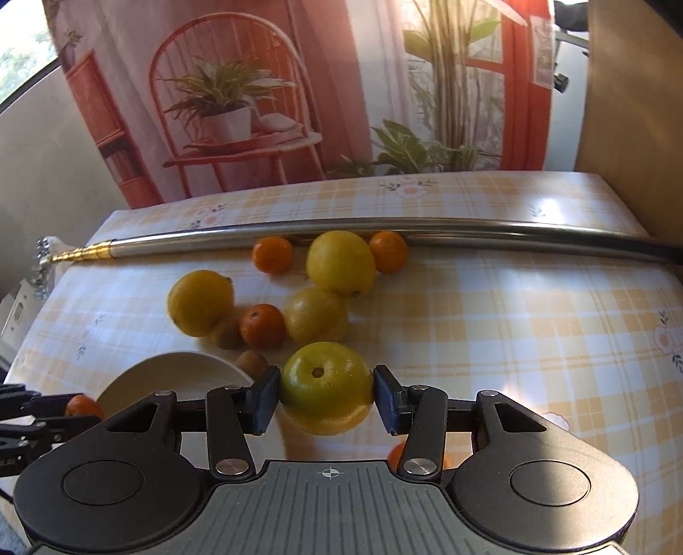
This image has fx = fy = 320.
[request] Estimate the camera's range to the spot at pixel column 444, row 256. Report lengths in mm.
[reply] about 281 millimetres
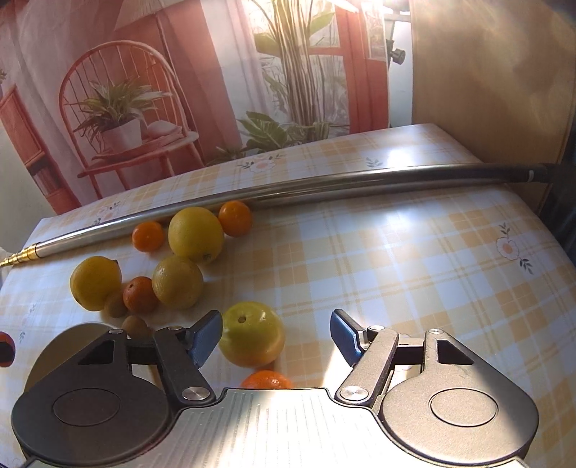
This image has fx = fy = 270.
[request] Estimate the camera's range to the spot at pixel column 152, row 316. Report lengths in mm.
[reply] about 234 millimetres
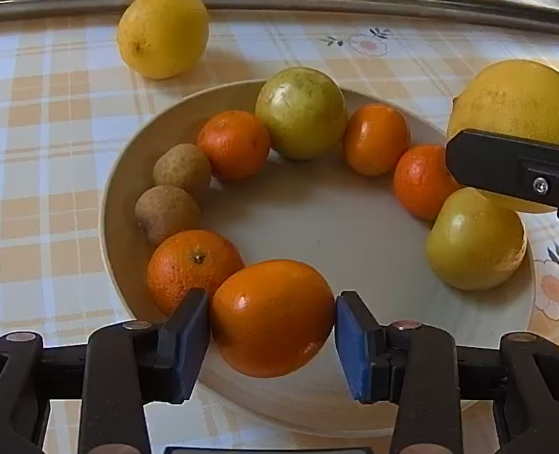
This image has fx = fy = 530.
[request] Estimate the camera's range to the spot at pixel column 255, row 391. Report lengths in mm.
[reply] about 186 millimetres
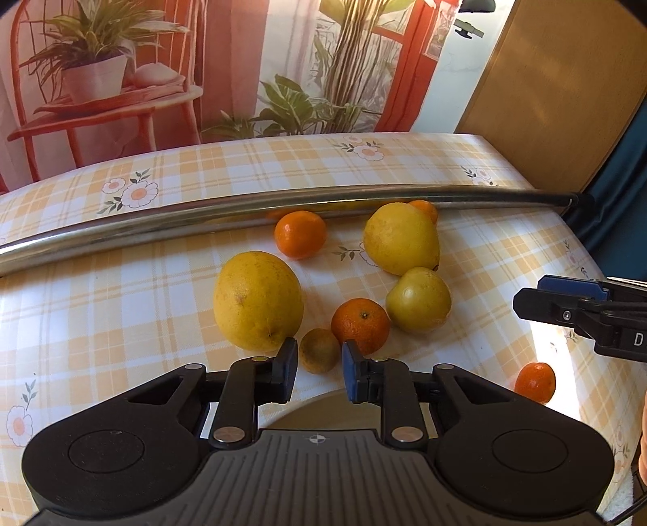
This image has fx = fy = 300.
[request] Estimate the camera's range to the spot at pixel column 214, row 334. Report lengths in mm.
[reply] about 189 millimetres
